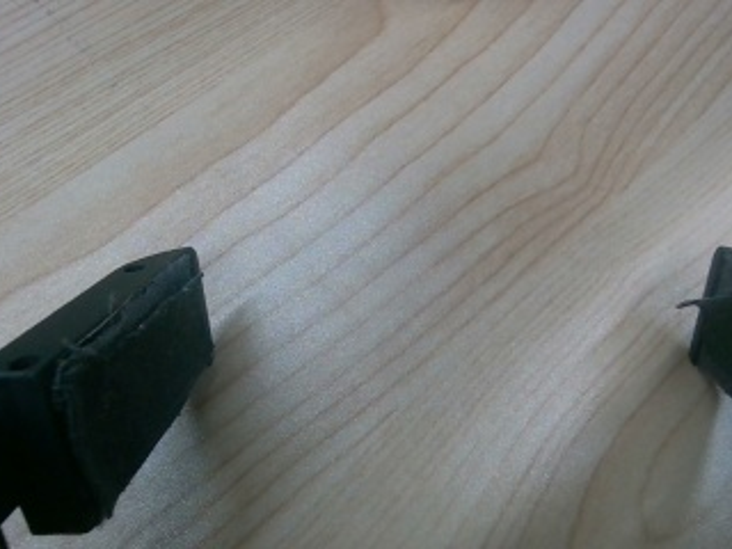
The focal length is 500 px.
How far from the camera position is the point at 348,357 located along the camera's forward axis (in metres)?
0.104

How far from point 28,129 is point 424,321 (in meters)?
0.110

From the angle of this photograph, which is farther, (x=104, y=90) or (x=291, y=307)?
(x=104, y=90)

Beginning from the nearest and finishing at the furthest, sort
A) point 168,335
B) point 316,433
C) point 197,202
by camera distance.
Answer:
point 168,335, point 316,433, point 197,202

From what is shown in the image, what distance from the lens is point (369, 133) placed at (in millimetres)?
123

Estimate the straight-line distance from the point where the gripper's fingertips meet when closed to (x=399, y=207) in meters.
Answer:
0.023

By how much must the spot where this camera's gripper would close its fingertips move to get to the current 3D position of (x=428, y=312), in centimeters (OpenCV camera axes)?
(-0.7, 0.6, -0.4)

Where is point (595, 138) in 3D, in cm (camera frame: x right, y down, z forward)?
(5.7, -3.4, 11.8)

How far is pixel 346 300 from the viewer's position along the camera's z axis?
109 millimetres

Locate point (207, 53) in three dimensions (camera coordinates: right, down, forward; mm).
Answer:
(-42, -59, 136)

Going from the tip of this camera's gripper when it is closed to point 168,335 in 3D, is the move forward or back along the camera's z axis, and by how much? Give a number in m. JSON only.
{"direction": "back", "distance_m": 0.031}

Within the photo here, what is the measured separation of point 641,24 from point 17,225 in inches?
6.54

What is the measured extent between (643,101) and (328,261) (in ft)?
0.295

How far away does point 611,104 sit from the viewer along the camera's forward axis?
0.121 metres

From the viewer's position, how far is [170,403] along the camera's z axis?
8.0cm

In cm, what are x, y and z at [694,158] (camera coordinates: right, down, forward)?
(8.0, -2.8, 11.3)

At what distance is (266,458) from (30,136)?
100mm

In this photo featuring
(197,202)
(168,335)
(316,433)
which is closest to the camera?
(168,335)

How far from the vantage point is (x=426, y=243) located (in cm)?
11.2

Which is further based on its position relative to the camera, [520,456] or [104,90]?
[104,90]

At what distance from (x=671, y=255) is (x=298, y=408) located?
3.46 inches

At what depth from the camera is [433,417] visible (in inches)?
3.87

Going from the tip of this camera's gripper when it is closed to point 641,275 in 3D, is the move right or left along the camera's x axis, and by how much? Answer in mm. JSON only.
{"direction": "right", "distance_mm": 40}

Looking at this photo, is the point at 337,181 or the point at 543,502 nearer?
the point at 543,502

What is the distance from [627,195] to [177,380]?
0.336 feet

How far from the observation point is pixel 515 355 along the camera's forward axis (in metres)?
0.101

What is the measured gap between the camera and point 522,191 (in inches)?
4.50
